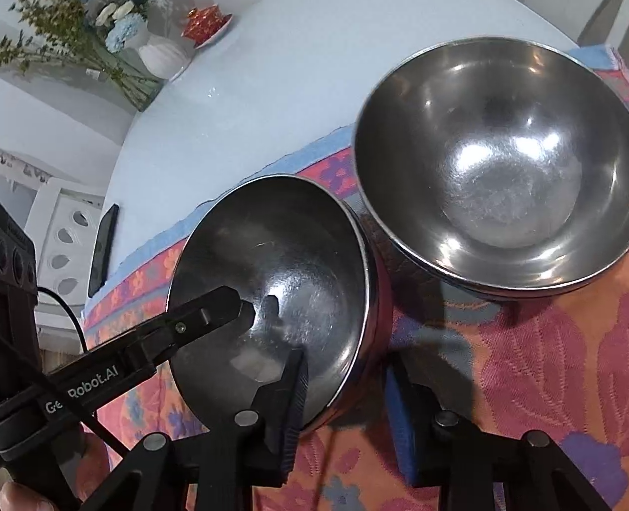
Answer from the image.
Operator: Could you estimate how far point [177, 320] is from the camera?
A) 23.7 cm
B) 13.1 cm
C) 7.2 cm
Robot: B
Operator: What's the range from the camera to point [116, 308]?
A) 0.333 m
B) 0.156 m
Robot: A
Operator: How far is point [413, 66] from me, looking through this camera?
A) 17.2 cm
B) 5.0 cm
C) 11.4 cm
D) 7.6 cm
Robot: C
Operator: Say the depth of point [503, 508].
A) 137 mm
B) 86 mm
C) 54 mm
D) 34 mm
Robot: B
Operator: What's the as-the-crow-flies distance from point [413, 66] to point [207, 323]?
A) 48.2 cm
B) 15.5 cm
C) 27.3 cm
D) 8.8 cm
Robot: B
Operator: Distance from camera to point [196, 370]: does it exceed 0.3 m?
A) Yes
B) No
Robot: B
